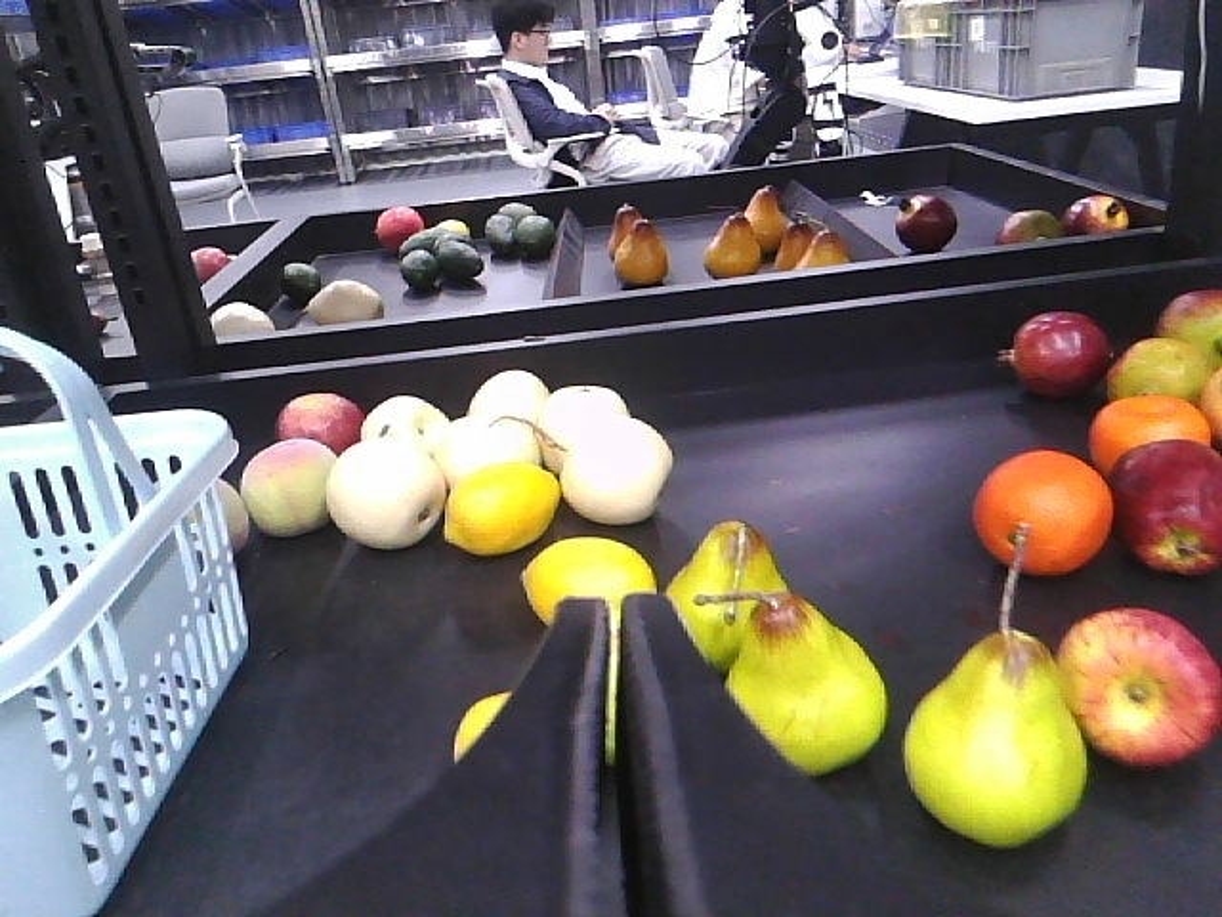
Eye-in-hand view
In 'the red apple located at (1142, 682) is ___ the camera than the lemon', which phrase, closer to or farther from, would make the sentence wrong? Return JSON.
Answer: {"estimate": "farther from"}
If the lemon is nudged a bit to the right in the camera view, does the horizontal gap between it and the red apple located at (1142, 682) shrink? Return JSON.
Answer: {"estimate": "yes"}
If the lemon and the red apple located at (1142, 682) got mixed up and traded places, where would the red apple located at (1142, 682) sit relative to the lemon afterward, left or right? Return JSON.
Answer: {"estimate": "left"}
Working up from the photo's lower edge, would the lemon be met later than the red apple located at (1142, 682)? Return JSON.
Answer: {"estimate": "yes"}
